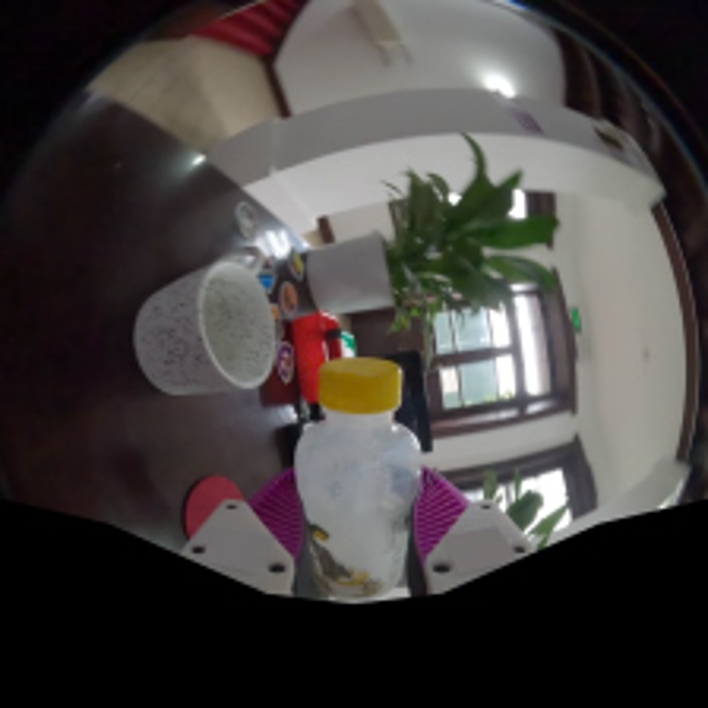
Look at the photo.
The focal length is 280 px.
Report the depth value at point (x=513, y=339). 323.6 cm.
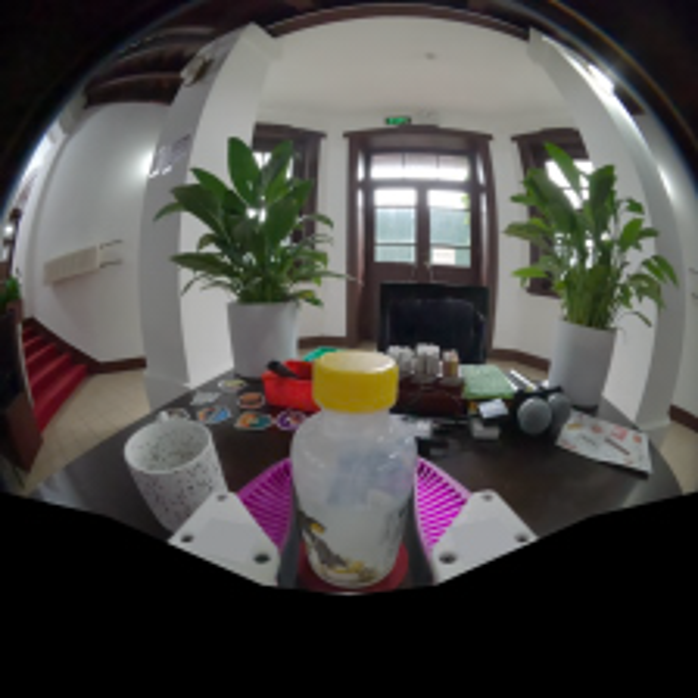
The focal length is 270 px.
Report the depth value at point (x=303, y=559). 15.9 cm.
